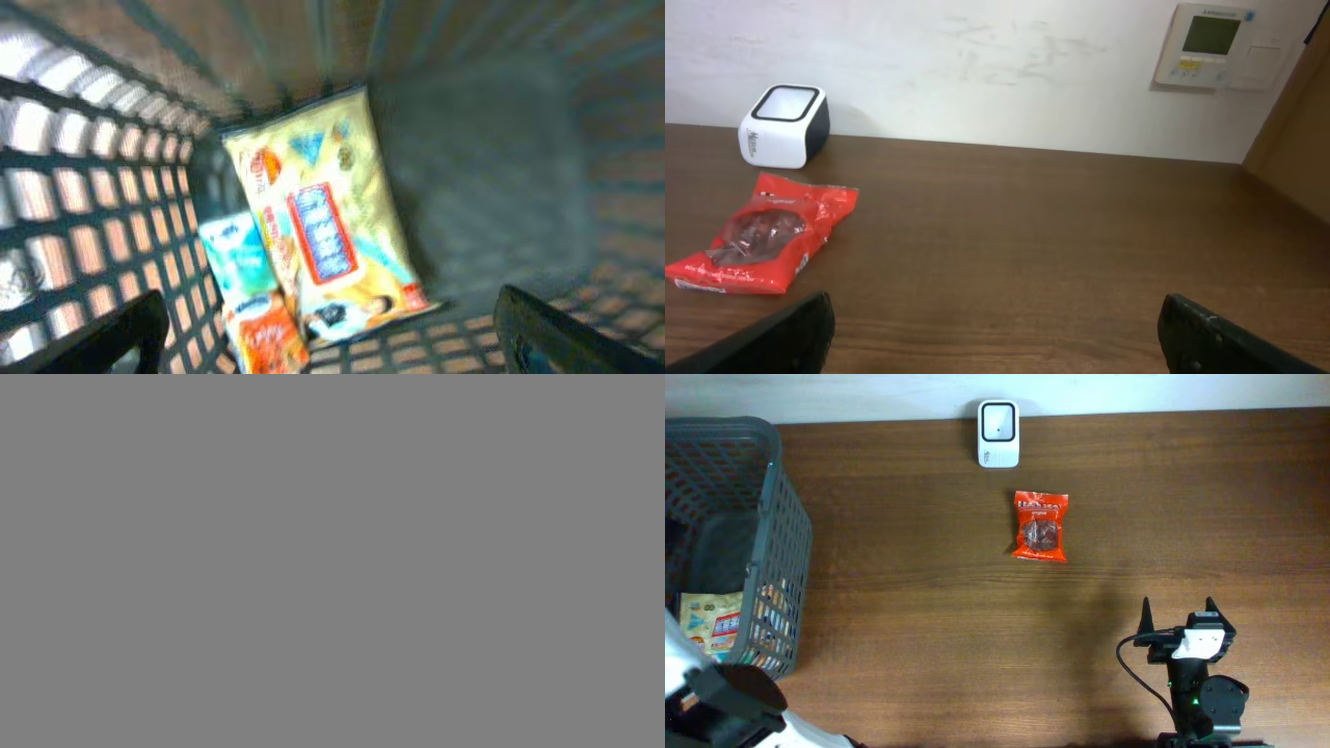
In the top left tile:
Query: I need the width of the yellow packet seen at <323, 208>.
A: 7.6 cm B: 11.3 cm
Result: B: 11.3 cm
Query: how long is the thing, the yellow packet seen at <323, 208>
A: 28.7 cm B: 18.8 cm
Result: B: 18.8 cm
